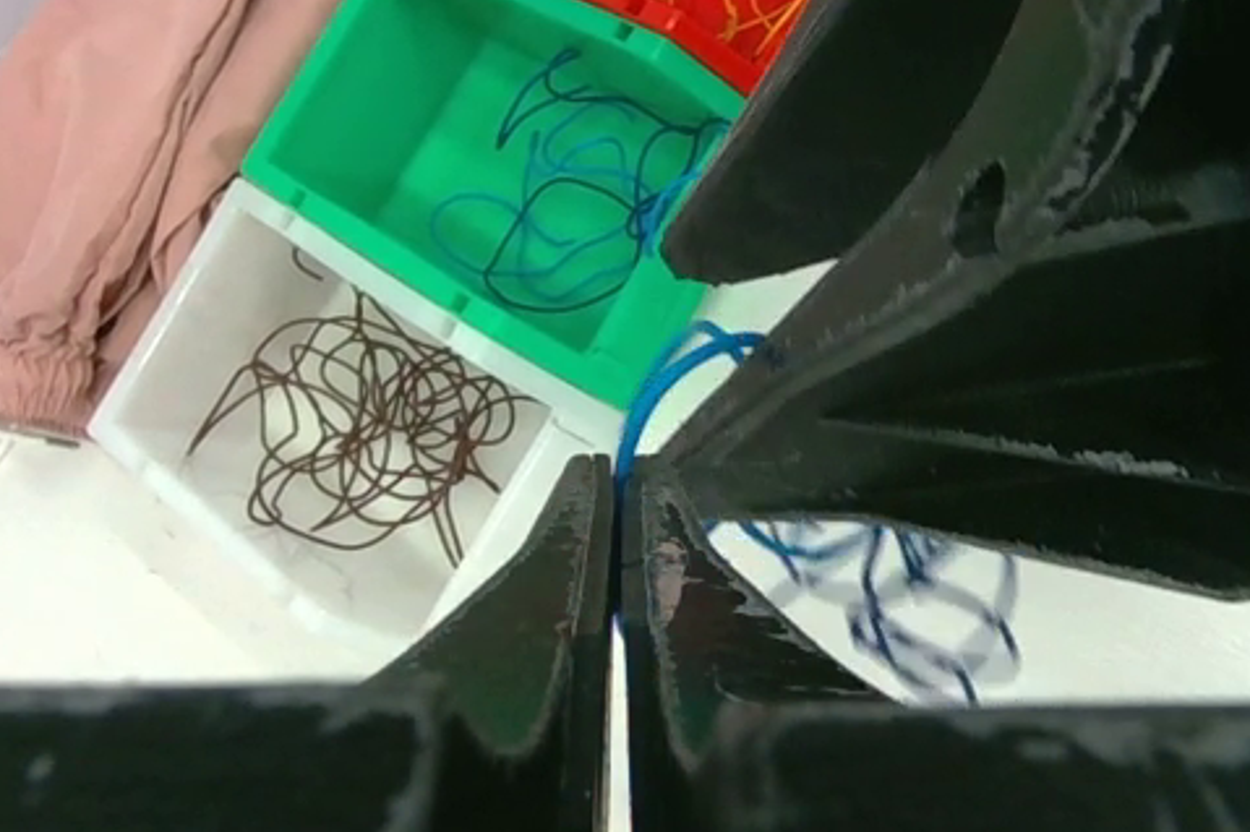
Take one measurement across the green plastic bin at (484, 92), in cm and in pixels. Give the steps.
Real size ≈ 12.0 cm
Edges: (429, 299), (607, 13)
Apparent size = √((607 - 429)² + (299 - 13)²) = 337 px
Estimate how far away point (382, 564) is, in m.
0.447
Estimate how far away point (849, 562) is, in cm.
40.6
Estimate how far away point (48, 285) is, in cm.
48.2
